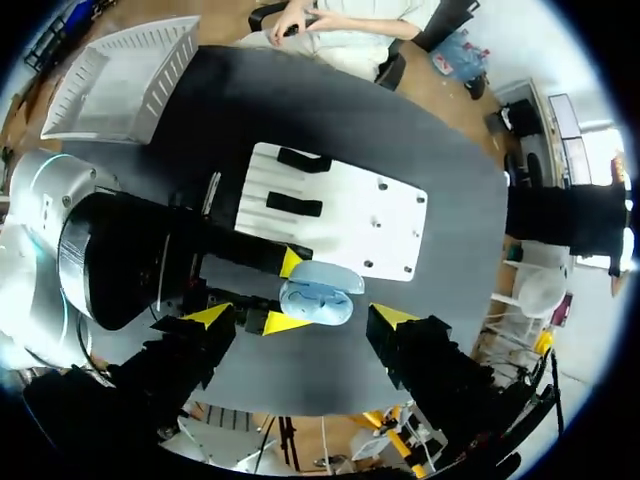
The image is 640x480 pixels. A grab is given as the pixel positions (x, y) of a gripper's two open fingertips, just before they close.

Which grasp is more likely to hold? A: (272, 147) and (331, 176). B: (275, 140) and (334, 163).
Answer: A

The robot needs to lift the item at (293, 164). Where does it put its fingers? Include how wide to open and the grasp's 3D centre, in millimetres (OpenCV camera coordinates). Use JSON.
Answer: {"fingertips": [[298, 177], [305, 150]], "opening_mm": 41, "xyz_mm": [-9, -94, 278]}

